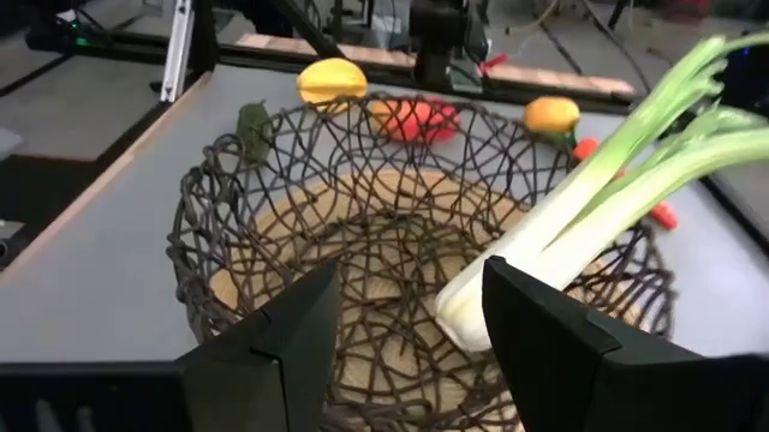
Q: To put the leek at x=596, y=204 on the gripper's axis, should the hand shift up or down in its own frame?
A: It's down.
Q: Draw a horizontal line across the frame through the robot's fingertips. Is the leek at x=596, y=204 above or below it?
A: In the frame, the leek at x=596, y=204 is above the robot's fingertips.
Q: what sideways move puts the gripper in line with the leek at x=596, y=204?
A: It's 13.6 centimetres to the right.
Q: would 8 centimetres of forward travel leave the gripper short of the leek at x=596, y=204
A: Yep.
